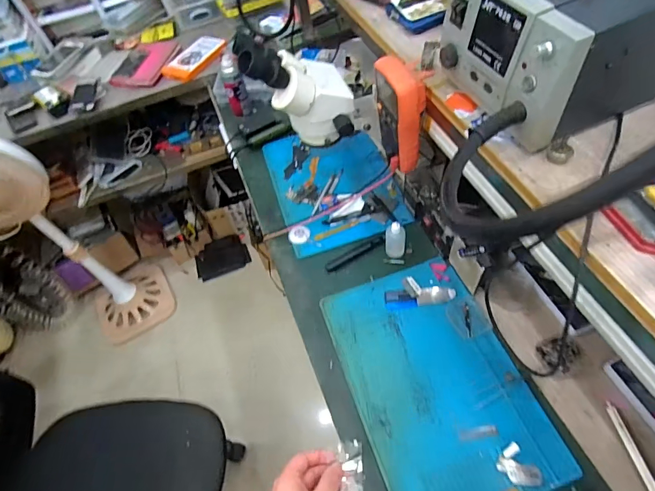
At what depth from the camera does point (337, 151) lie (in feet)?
3.091

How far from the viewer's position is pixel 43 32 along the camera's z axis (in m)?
1.269

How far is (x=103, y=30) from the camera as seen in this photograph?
133.1 centimetres

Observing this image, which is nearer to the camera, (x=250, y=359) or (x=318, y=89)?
(x=318, y=89)

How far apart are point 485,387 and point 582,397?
0.134 meters

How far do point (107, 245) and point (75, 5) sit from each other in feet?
2.798

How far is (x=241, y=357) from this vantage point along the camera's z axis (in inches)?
60.13

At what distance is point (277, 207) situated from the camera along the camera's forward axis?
876 mm

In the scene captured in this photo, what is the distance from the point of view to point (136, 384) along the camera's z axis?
1466 mm

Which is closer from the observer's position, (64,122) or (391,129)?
(391,129)

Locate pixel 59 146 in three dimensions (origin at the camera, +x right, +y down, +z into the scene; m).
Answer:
(-0.860, -0.319, 1.302)

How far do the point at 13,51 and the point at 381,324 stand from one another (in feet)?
4.337

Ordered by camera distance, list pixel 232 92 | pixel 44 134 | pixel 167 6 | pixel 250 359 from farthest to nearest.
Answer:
pixel 250 359 > pixel 167 6 > pixel 44 134 > pixel 232 92

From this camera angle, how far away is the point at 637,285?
364mm

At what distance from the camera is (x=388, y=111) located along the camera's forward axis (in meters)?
0.625

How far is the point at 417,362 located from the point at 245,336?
1.039 meters

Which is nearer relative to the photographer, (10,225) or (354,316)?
(354,316)

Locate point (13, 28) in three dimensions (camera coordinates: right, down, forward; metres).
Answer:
(-0.920, -0.636, 1.188)

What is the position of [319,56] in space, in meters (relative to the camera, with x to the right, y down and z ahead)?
(-0.023, -0.526, 1.131)

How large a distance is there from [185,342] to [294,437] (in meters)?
0.543

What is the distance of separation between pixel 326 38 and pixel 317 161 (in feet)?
1.478

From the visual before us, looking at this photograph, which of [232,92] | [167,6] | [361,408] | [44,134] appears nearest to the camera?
[361,408]

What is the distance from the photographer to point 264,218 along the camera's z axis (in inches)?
34.04
